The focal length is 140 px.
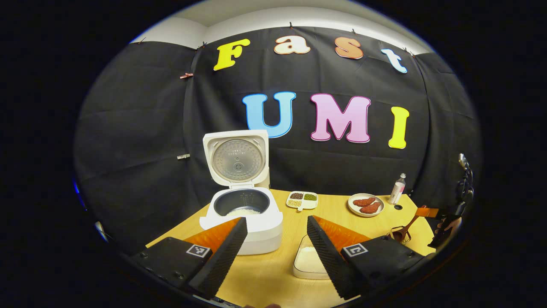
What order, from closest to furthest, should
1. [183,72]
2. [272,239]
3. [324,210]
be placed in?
1. [272,239]
2. [324,210]
3. [183,72]

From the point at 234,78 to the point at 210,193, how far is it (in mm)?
1002

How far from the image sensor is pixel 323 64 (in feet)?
1.93

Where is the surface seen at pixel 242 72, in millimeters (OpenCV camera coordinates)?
(-213, -641, 734)

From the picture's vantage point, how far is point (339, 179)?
2.424 ft

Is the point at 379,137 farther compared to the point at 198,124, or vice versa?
the point at 198,124

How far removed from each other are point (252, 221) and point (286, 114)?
0.65 metres

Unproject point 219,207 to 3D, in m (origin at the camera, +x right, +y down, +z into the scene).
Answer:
(-0.199, 0.212, 0.439)

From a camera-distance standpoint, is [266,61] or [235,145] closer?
[235,145]

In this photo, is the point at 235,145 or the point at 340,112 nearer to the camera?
the point at 235,145

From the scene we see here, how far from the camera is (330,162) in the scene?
734 millimetres

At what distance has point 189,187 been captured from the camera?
0.92 m

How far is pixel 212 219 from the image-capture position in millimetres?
295

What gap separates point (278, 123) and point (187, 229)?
0.78 meters

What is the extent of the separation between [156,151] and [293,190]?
96.5 centimetres

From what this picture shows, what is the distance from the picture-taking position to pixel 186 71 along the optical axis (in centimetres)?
73.8

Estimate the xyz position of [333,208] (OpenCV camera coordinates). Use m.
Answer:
(0.287, 0.289, 0.575)

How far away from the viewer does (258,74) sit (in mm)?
717

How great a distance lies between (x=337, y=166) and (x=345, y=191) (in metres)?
0.20

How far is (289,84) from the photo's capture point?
2.269 ft

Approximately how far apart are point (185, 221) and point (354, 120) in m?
1.03

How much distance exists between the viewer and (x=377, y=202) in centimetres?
52.4

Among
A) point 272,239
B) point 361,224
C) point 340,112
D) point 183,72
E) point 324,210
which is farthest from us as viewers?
point 183,72
